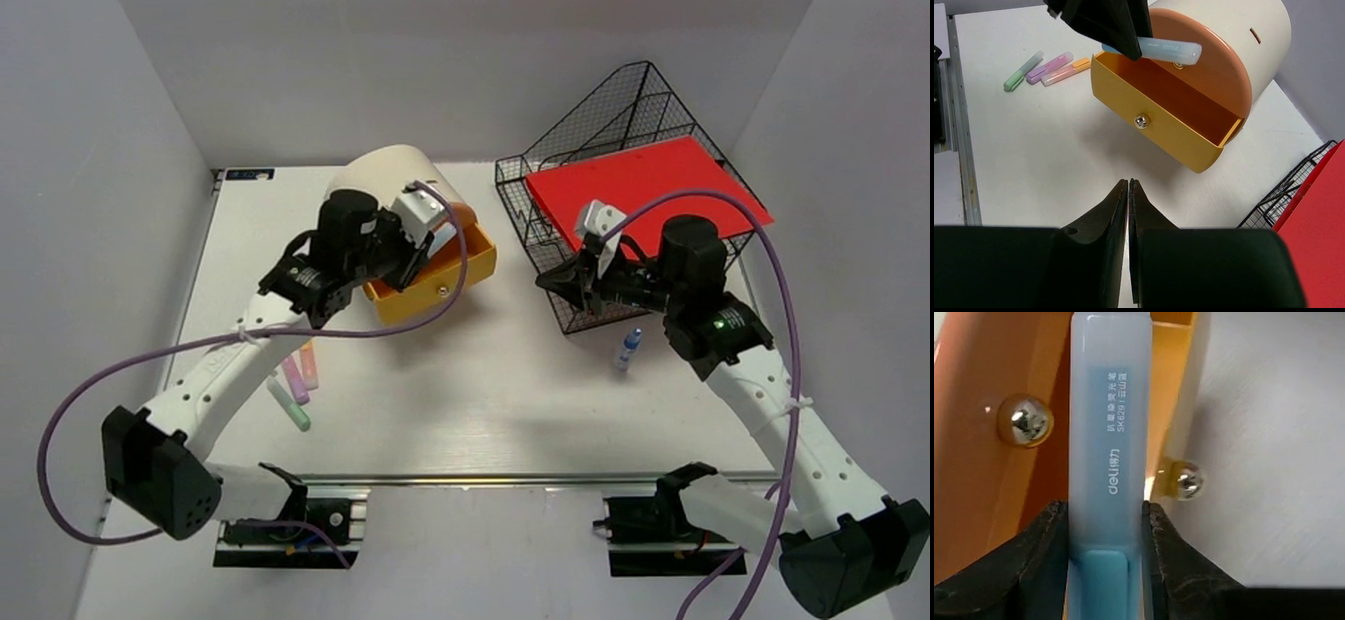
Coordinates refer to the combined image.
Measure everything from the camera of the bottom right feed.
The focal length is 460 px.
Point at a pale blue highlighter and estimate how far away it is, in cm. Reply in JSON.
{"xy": [1108, 434], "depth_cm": 13.3}
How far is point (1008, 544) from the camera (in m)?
0.105
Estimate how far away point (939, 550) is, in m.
0.163
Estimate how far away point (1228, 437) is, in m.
0.381
